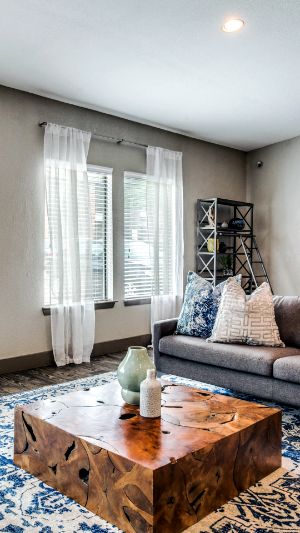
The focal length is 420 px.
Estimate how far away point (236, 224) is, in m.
5.87
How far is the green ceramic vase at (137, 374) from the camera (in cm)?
205.5
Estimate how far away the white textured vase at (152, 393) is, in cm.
191.6
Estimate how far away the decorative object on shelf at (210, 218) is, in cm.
565.2
